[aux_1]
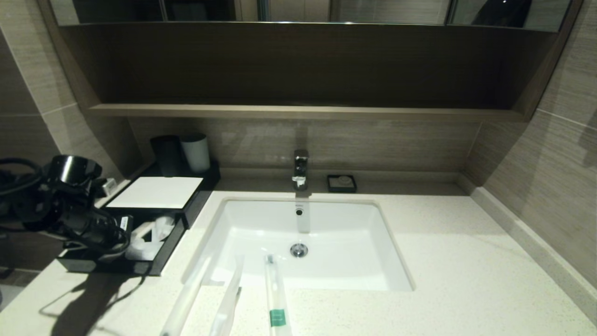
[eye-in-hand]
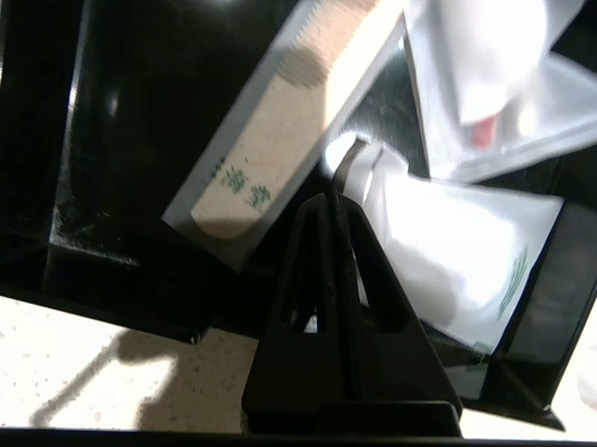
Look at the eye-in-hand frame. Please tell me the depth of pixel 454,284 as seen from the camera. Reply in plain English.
The camera is separated from pixel 454,284 by 151 mm.
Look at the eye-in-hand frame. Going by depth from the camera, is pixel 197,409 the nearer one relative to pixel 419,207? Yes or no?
No.
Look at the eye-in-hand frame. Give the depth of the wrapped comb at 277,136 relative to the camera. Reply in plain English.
The wrapped comb at 277,136 has a depth from the camera of 154 mm.
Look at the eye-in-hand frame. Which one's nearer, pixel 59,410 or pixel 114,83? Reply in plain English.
Between pixel 59,410 and pixel 114,83, the one that comes first in depth is pixel 114,83.
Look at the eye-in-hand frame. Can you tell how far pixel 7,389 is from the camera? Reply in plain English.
Pixel 7,389 has a depth from the camera of 183 mm.
